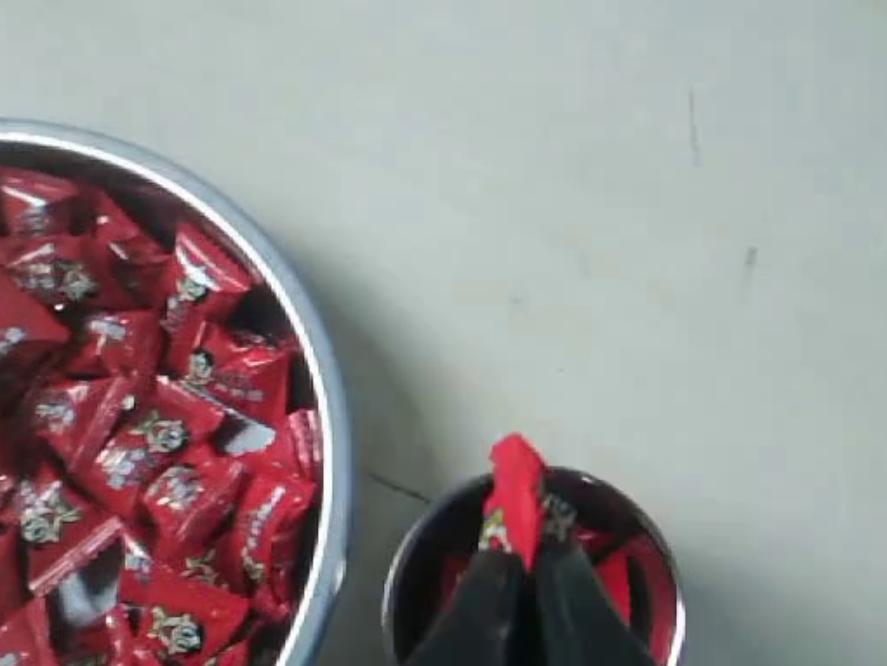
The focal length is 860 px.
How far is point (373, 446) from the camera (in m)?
0.274
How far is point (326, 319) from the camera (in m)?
0.286
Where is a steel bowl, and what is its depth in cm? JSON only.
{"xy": [162, 195], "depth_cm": 26.0}
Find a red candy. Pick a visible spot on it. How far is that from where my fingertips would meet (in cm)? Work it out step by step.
Where the fingertips would meet: at (529, 609), depth ≈ 12.0 cm
Red candy: at (39, 200), depth ≈ 26.5 cm
Ahead = object depth - fingertip depth = 26.5 - 12.0 = 14.5 cm
Right of the fingertips ≈ -15.0 cm
Down from the fingertips ≈ -8.7 cm
Distance = √(ahead² + right² + down²) = √(14.5² + (-15.0)² + (-8.7)²) = 22.6 cm
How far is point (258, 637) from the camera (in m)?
0.232
